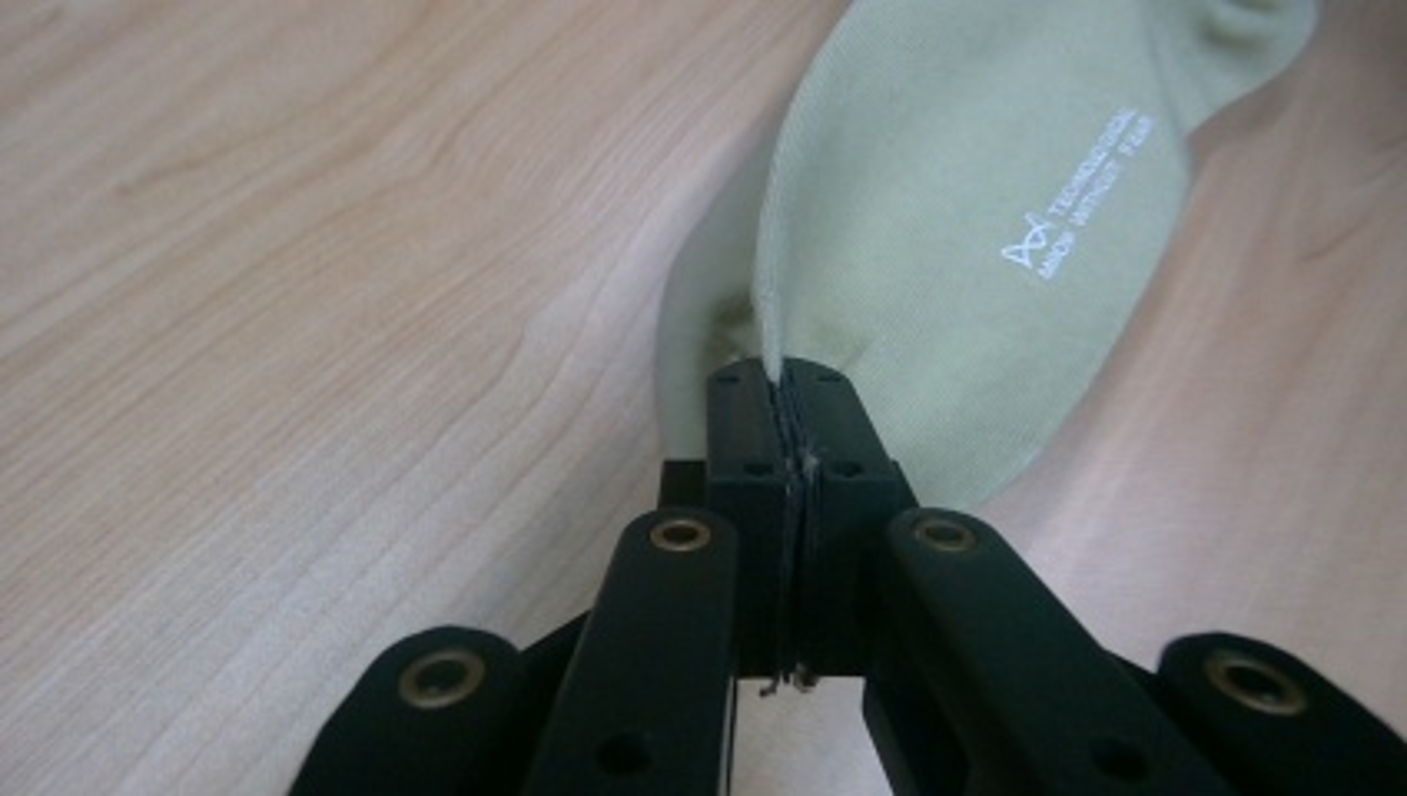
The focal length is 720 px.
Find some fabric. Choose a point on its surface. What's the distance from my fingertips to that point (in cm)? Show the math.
Where the fingertips would meet: pixel (765, 446), depth ≈ 11.4 cm
Fabric: pixel (977, 213), depth ≈ 13.3 cm
Forward = object depth − fingertip depth = 13.3 − 11.4 = 1.9 cm
Right of the fingertips ≈ 4.1 cm
Down from the fingertips ≈ -4.2 cm
Distance = √(forward² + right² + down²) = √(1.9² + 4.1² + (-4.2)²) = 6.2 cm
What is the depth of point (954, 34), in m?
0.14
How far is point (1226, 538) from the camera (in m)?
0.15
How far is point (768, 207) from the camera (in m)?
0.12
